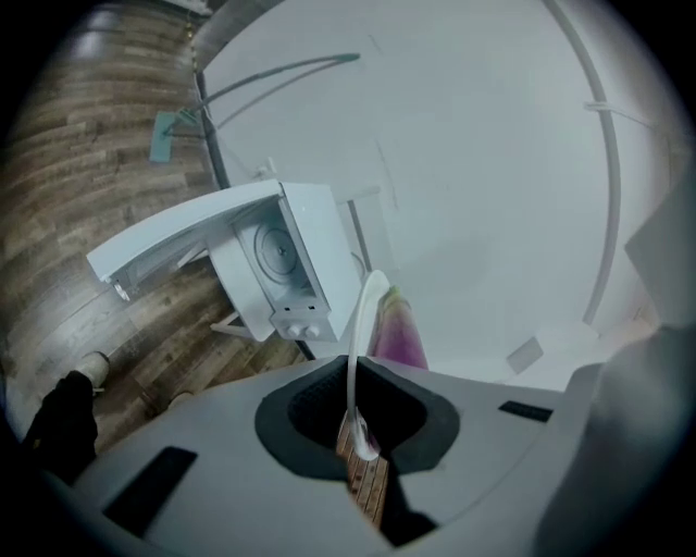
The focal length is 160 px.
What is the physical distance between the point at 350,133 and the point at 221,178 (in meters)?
0.788

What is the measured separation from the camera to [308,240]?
1.302 feet

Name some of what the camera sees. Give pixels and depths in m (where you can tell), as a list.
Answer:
- microwave (277, 260): 0.561 m
- eggplant (398, 333)
- plate (361, 337)

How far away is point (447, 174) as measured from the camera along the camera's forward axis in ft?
1.581

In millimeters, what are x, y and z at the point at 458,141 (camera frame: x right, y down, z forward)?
(388, -478, 414)

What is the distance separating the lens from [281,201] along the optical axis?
0.349 meters

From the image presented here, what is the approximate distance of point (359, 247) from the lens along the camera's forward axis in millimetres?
673

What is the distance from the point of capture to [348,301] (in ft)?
1.815

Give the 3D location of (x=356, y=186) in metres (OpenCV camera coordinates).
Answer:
(0.031, -0.353, 0.590)

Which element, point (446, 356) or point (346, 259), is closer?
point (346, 259)

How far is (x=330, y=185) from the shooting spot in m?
0.613

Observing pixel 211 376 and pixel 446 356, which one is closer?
pixel 211 376

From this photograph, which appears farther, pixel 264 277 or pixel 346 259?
pixel 346 259

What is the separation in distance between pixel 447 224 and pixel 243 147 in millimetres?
1028

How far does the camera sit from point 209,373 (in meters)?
0.583

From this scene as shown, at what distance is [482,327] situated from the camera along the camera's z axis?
696 millimetres

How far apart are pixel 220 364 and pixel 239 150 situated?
3.623 ft

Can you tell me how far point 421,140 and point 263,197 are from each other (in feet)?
1.846
